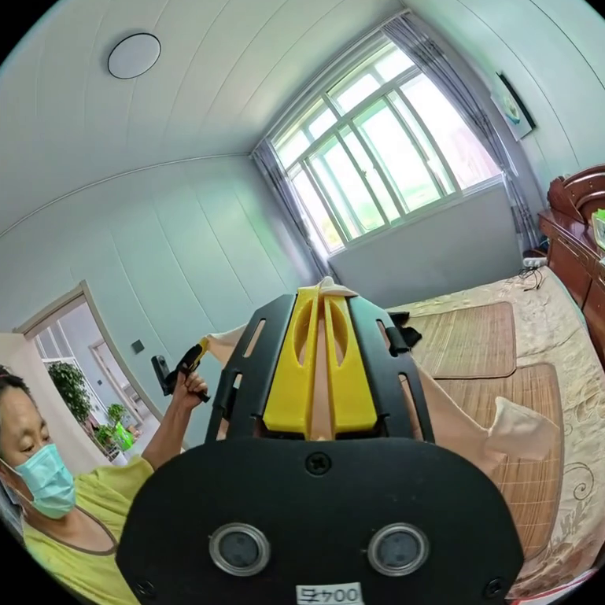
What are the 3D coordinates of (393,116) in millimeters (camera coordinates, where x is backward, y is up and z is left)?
(-1629, 1906, -895)

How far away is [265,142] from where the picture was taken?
8.247ft

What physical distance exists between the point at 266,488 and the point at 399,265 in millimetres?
2523

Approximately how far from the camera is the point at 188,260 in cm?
215.7

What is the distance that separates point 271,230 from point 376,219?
1375 mm

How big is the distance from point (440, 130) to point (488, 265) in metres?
1.379

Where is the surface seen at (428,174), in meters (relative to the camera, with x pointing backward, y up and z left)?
(-1.728, 1.275, -1.229)

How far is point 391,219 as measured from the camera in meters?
2.192

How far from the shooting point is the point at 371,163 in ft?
6.645

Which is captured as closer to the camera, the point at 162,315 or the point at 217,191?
the point at 162,315

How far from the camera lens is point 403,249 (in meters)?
2.148

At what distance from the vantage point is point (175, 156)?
2.036 meters

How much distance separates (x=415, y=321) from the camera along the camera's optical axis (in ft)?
4.714

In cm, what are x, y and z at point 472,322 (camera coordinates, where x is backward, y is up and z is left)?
(-103.9, -11.9, -98.6)

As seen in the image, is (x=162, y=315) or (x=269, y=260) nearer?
(x=162, y=315)

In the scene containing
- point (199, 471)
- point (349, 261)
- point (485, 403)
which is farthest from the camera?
point (349, 261)

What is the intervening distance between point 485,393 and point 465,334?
446 millimetres

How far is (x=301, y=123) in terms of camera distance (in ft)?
7.413

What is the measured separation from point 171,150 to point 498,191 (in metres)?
3.360

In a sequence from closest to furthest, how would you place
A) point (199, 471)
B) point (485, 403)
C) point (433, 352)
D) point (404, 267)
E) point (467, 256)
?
point (199, 471) < point (485, 403) < point (433, 352) < point (467, 256) < point (404, 267)

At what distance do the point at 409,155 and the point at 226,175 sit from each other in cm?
224.4

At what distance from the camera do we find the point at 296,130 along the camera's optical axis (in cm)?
237.9

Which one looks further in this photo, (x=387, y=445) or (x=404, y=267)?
(x=404, y=267)
